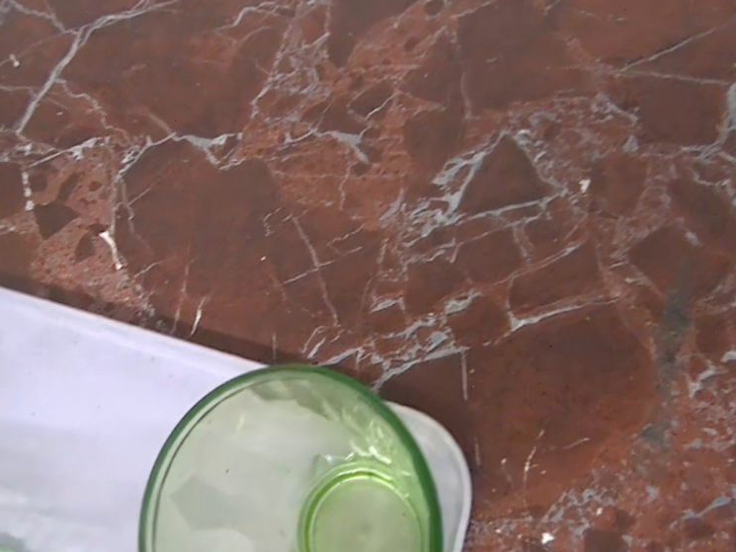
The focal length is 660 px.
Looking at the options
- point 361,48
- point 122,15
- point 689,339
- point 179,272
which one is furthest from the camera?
point 122,15

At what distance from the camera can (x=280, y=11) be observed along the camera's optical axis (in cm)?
41.6

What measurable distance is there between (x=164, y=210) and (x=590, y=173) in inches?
9.12

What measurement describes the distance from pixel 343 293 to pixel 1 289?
0.663 ft

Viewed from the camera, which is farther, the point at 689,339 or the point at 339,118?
the point at 339,118

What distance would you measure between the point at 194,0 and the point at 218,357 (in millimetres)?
233

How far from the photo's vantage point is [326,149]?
37.8 cm

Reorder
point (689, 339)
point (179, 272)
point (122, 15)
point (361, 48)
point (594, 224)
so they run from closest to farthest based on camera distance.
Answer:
point (689, 339) → point (594, 224) → point (179, 272) → point (361, 48) → point (122, 15)

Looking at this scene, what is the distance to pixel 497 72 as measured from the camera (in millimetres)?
377

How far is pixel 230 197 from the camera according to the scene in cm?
37.7

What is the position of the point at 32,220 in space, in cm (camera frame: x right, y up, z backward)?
(-21.2, 3.2, -39.5)

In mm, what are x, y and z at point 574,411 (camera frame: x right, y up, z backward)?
(90, -57, -313)

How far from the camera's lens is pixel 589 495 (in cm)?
30.1

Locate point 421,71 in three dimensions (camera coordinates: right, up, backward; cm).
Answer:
(2.7, 10.7, -38.5)

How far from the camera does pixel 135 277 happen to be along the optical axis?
0.370 m

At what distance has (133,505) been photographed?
32.5 centimetres

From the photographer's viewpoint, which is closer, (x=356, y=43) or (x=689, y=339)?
(x=689, y=339)

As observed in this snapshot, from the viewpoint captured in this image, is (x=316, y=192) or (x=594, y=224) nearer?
(x=594, y=224)

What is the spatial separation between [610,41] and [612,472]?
20.7 centimetres

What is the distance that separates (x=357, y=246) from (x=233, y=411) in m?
0.174

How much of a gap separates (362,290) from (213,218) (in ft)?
0.317

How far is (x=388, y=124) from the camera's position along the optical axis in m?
0.377

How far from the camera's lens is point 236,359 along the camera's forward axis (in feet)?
1.087
